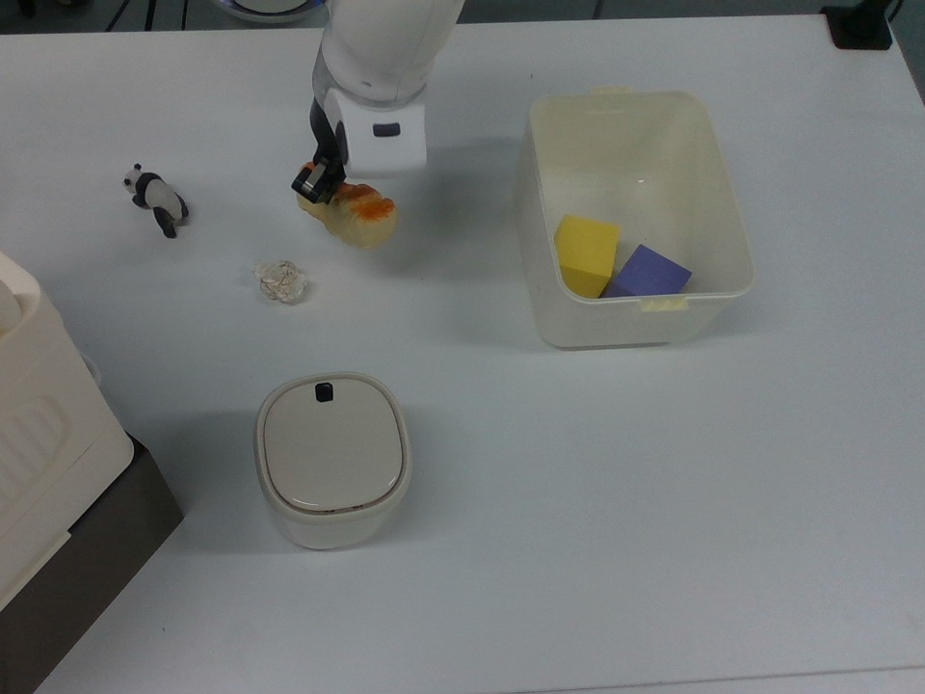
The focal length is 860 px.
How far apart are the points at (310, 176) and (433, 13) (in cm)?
23.1
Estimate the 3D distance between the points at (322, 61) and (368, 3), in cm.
9.8
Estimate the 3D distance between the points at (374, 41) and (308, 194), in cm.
20.0
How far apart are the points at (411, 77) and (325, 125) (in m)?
0.106
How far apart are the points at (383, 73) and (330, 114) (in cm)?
6.7
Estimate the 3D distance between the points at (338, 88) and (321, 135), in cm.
8.1
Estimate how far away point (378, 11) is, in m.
0.565
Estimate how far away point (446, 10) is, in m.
0.567
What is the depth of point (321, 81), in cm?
67.0
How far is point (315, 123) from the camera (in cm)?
72.9
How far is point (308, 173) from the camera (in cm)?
76.7
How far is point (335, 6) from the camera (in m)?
0.602
